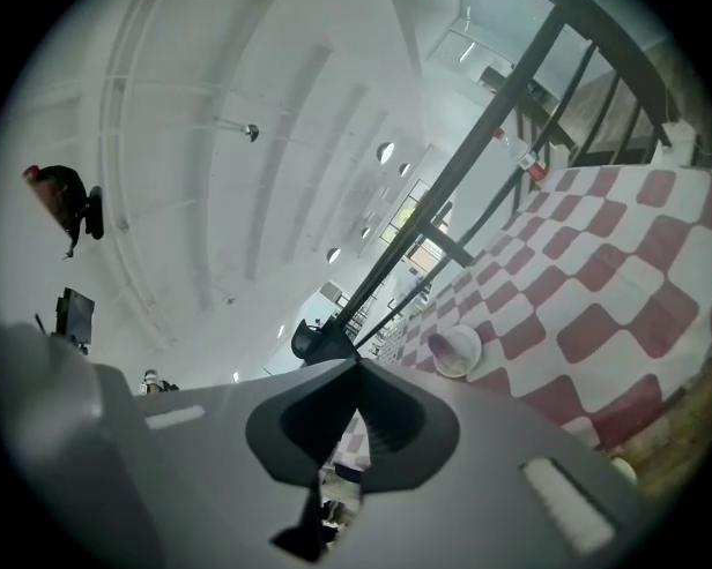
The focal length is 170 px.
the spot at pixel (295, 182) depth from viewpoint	3.81 meters
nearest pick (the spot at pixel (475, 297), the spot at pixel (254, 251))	the spot at pixel (475, 297)
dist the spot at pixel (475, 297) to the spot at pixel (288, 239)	5.27 meters
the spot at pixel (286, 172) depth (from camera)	3.35 meters
